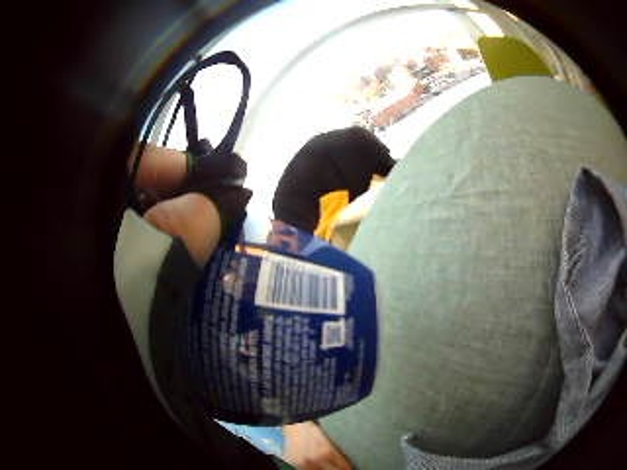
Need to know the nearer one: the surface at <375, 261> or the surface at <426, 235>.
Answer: surface at <426, 235>
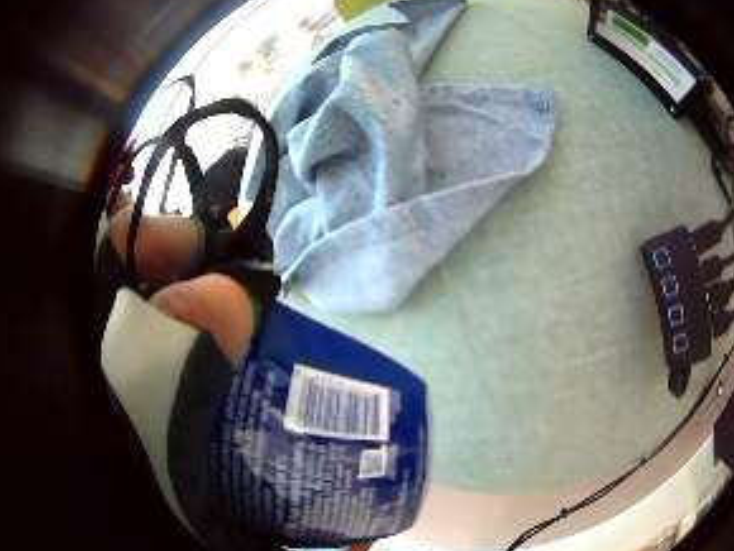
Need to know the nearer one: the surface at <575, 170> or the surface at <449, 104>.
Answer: surface at <575, 170>
